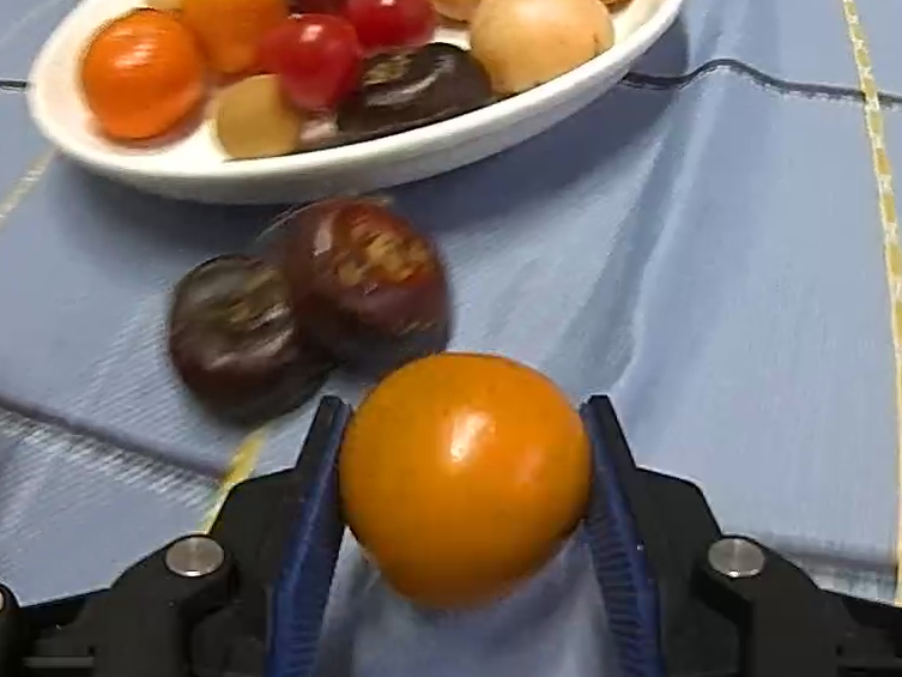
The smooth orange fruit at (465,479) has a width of 38 millimetres.
